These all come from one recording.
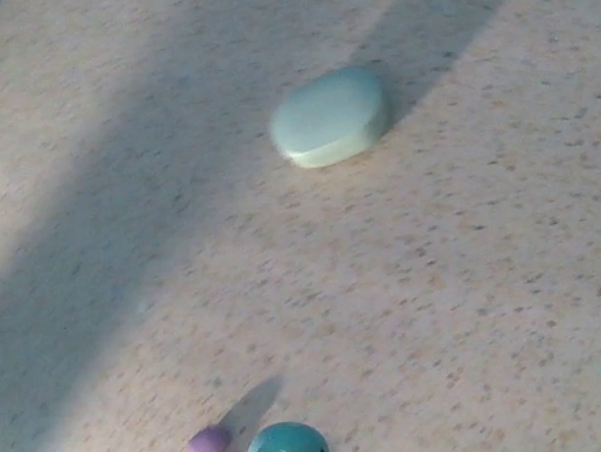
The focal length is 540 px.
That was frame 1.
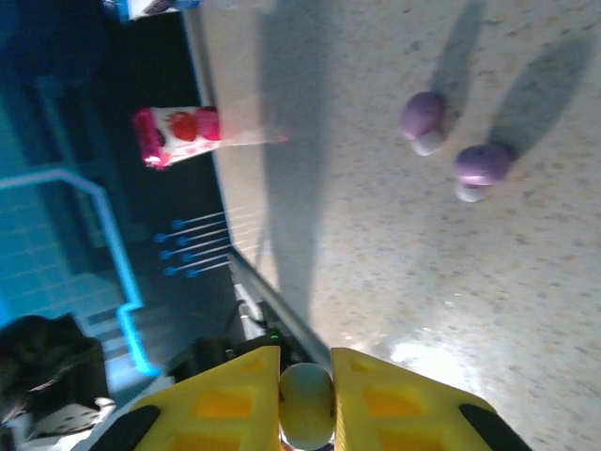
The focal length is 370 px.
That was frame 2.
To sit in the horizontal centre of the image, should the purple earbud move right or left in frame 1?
right
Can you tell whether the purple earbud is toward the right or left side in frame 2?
right
